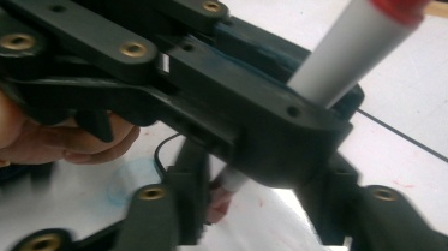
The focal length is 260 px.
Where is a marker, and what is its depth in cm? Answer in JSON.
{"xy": [375, 23], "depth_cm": 4.9}
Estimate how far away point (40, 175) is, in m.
0.216
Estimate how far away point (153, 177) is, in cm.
19.8
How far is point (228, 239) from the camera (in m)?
0.152
